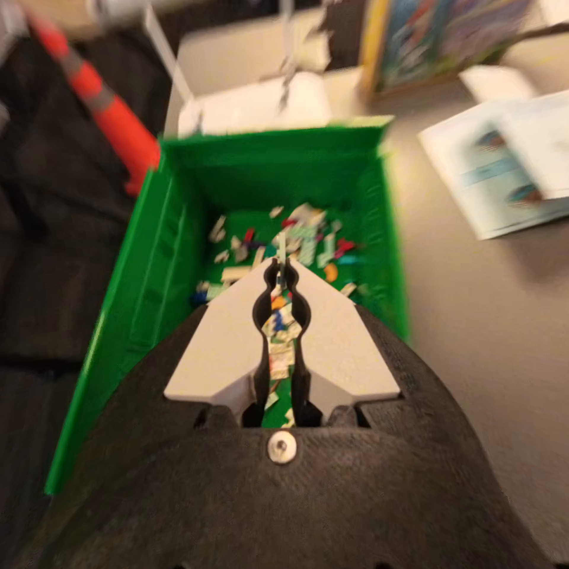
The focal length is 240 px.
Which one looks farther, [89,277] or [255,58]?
[89,277]

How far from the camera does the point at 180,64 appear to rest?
0.439 m

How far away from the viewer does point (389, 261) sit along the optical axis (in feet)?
0.555

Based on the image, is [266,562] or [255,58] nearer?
[266,562]

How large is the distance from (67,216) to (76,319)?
2.130ft

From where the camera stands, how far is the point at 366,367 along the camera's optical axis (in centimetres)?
7.2

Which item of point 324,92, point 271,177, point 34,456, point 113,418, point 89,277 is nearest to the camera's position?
point 113,418

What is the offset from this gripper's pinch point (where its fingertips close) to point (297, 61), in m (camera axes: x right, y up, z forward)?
(0.022, 0.358, 0.247)

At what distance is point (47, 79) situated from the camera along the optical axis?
1046 mm

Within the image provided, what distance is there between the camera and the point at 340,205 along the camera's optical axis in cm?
28.5

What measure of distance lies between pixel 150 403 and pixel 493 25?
506 mm

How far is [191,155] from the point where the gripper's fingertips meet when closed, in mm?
174

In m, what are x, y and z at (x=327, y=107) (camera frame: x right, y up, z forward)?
(0.064, 0.265, 0.356)

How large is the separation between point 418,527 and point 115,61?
2710 millimetres

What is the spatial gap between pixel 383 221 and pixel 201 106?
0.375 m

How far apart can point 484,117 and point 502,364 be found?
291 mm

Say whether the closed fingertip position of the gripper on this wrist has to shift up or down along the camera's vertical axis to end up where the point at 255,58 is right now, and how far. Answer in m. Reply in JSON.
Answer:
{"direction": "up", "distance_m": 0.379}

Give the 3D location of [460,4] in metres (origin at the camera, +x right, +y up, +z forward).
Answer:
(0.197, 0.314, 0.267)

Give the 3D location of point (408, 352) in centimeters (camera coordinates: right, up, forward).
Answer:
(4.0, -2.2, 7.6)

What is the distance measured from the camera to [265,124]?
13.90 inches

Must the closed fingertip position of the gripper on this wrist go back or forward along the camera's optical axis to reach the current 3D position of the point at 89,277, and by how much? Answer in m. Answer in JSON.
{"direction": "forward", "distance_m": 1.057}

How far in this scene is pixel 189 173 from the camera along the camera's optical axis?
0.261 m

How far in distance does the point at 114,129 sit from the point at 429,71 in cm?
127.0

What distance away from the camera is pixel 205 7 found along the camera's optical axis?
1879 millimetres

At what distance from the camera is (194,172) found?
10.19 inches

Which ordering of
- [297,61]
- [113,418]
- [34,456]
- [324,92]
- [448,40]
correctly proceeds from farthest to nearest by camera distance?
[34,456] → [297,61] → [324,92] → [448,40] → [113,418]

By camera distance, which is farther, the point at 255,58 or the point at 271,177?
the point at 255,58
